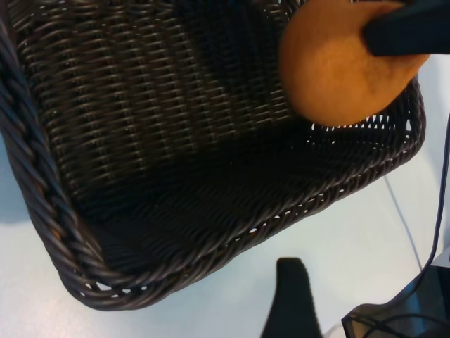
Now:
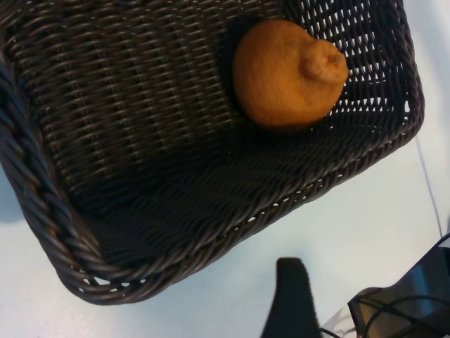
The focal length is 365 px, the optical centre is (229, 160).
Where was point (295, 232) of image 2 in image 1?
[293, 244]
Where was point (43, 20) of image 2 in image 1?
[55, 25]
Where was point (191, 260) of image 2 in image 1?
[192, 269]
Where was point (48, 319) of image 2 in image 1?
[44, 323]
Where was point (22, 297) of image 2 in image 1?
[19, 300]
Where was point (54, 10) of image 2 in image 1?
[66, 16]
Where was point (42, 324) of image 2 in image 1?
[37, 327]
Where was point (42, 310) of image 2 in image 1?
[38, 314]
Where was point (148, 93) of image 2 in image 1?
[155, 101]
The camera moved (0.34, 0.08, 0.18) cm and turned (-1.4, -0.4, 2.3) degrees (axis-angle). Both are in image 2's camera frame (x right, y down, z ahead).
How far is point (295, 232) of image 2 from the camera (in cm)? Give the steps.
Match in image 1: (293, 244)
Lens distortion: small
Corrected for the turn = (293, 244) rotated by (1.4, 0.4, -2.3) degrees = (298, 232)
Shift in x = 298 − 295 = 3 px, too small to triangulate
Estimated depth ≈ 33.2 cm
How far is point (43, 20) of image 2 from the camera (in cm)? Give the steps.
Match in image 1: (55, 25)
Lens distortion: small
Corrected for the turn = (55, 25) rotated by (1.4, 0.4, -2.3) degrees = (51, 22)
Shift in x = 51 − 43 = 8 px, too small to triangulate
Estimated depth ≈ 19.4 cm
